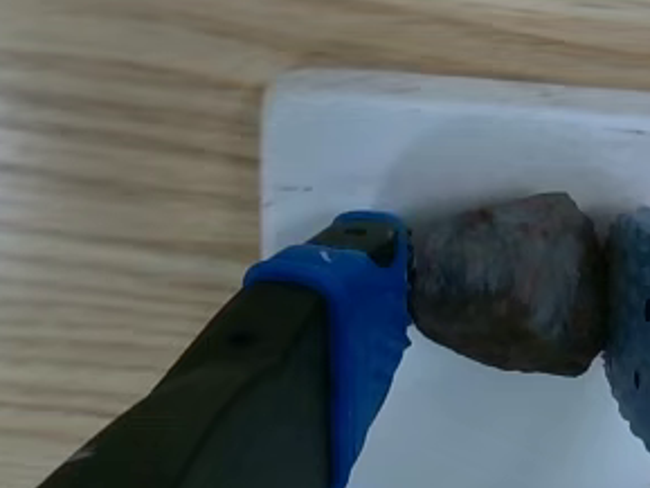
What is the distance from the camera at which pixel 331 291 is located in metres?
0.108

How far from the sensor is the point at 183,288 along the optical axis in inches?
5.28

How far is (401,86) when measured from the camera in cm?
11.0

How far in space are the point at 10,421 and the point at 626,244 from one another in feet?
0.332

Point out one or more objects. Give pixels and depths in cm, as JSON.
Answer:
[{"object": "mineral", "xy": [509, 279], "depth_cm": 12.1}]

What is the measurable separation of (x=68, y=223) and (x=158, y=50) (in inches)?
1.18

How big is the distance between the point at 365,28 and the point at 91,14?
35 millimetres

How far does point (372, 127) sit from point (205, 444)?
44mm

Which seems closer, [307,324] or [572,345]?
[307,324]

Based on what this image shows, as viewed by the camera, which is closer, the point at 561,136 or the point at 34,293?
the point at 561,136

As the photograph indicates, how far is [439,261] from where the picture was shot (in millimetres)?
126

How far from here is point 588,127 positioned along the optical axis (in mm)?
105

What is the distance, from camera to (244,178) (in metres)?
0.125

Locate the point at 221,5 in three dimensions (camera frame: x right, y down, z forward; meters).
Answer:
(-0.013, -0.030, 0.113)

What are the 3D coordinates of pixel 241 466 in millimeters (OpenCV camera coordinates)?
(-8, 22, 89)

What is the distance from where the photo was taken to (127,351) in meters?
0.141

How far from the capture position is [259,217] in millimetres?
127
